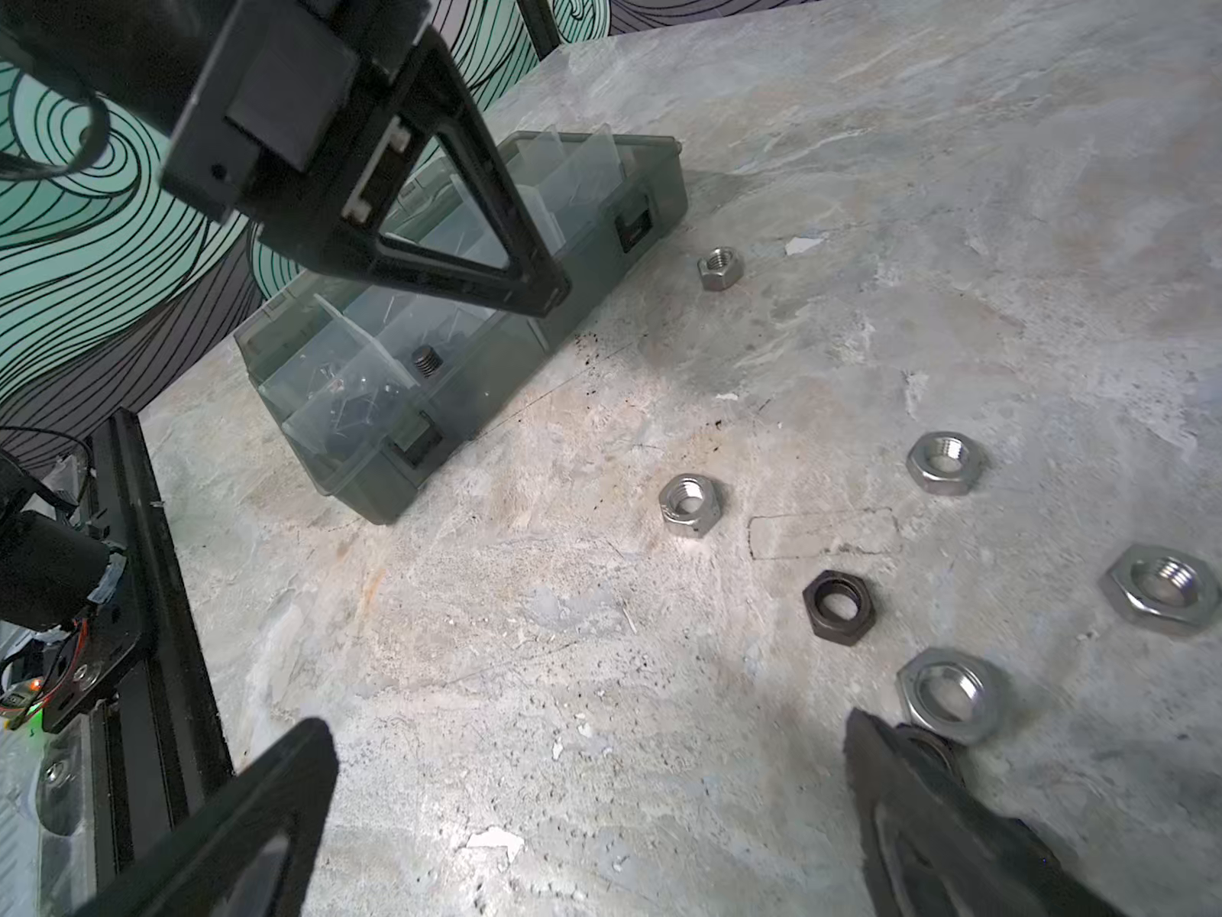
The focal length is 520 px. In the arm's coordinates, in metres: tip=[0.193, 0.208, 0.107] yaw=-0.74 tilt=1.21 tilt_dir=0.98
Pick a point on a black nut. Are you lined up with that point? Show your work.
Black nut: at (835, 628)
Where the gripper would land if lowered vertically: (693, 822)
Offset right in the image ≈ 0.057 m
Offset up in the image ≈ 0.047 m
Image right, in the arm's axes = (cos(yaw), sin(yaw)) = (cos(-0.74), sin(-0.74)) = (0.738, -0.674)
Image up, in the arm's axes = (-sin(yaw), cos(yaw)) = (0.674, 0.738)
Move = offset right × image right + offset up × image up = 0.057 × (0.738, -0.674) + 0.047 × (0.674, 0.738) = (0.074, -0.004) m
Target = tip + move = (0.193, 0.208) + (0.074, -0.004) = (0.267, 0.204) m
Length of the move = √(0.074² + (-0.004)²) = 0.074 m
Lined up (within 0.02 m)? 0.074 ≥ 0.02, so no
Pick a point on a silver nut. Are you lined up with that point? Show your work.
Silver nut: at (1161, 587)
Where the gripper would land if lowered vertically: (693, 822)
Offset right in the image ≈ 0.148 m
Offset up in the image ≈ 0.046 m
Image right, in the arm's axes = (cos(yaw), sin(yaw)) = (cos(-0.74), sin(-0.74)) = (0.738, -0.674)
Image up, in the arm's axes = (-sin(yaw), cos(yaw)) = (0.674, 0.738)
Move = offset right × image right + offset up × image up = 0.148 × (0.738, -0.674) + 0.046 × (0.674, 0.738) = (0.140, -0.066) m
Target = tip + move = (0.193, 0.208) + (0.140, -0.066) = (0.333, 0.142) m
Length of the move = √(0.140² + (-0.066)²) = 0.155 m
Lined up (within 0.02 m)? 0.155 ≥ 0.02, so no
